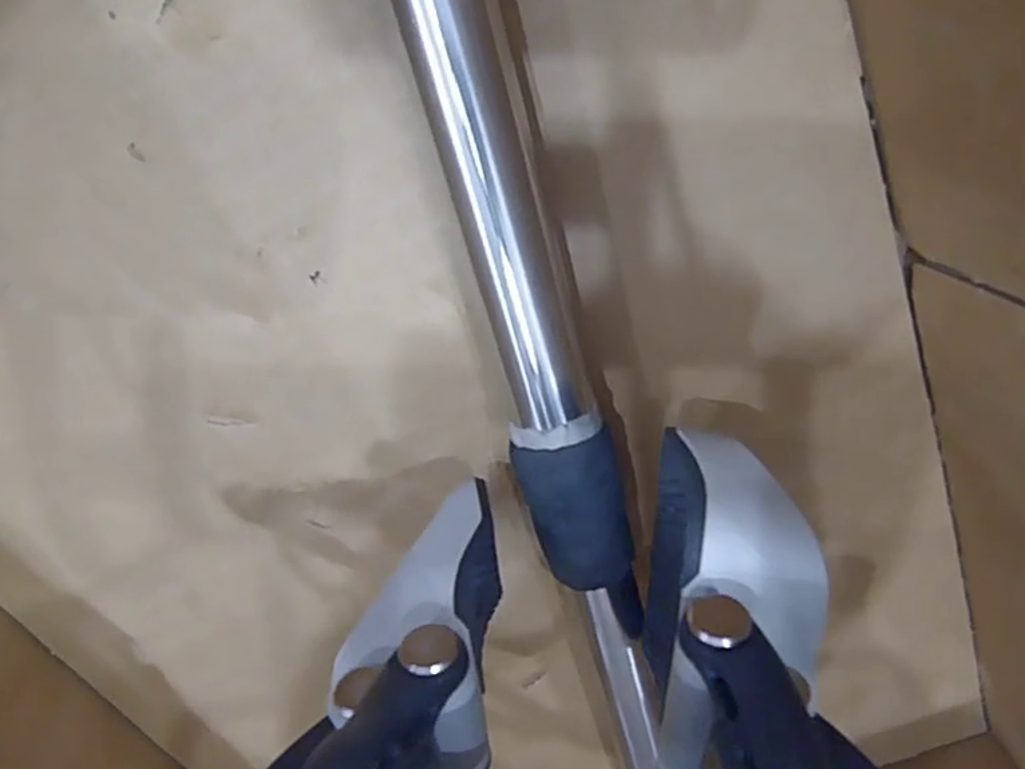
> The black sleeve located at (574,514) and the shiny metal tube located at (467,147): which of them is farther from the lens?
black sleeve
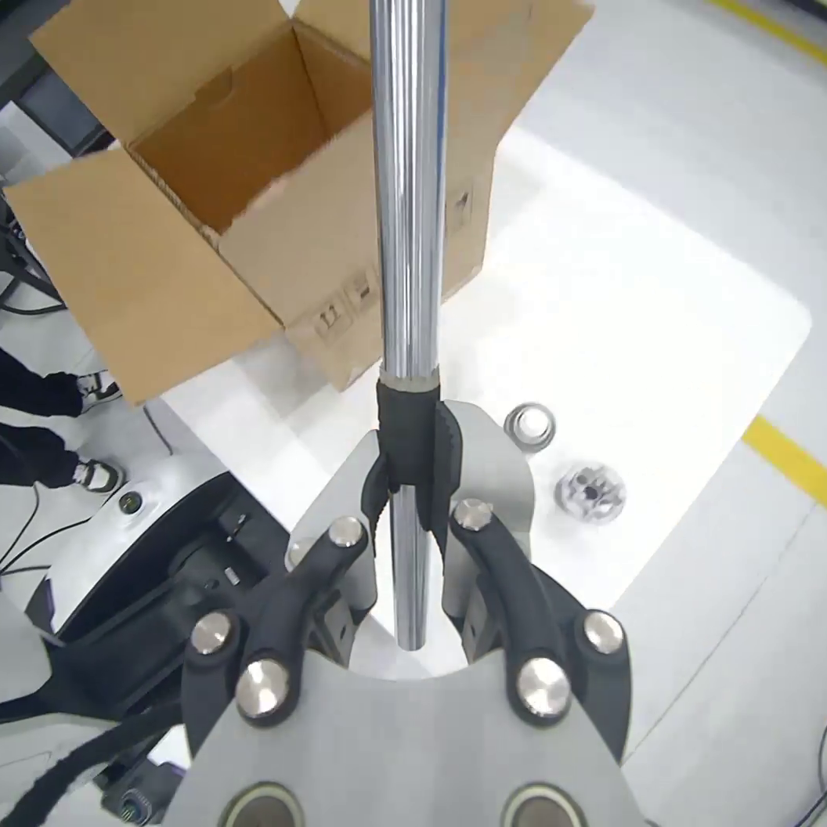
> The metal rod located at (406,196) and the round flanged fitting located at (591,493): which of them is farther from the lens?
round flanged fitting
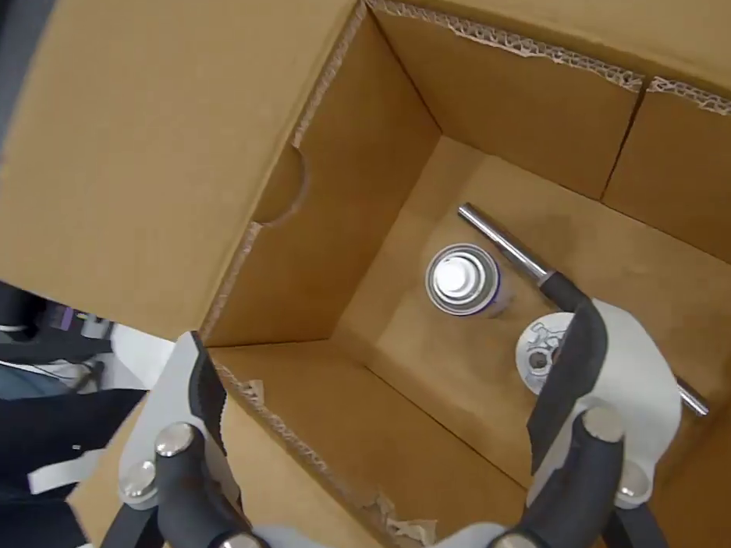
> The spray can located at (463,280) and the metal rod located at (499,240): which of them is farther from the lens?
metal rod
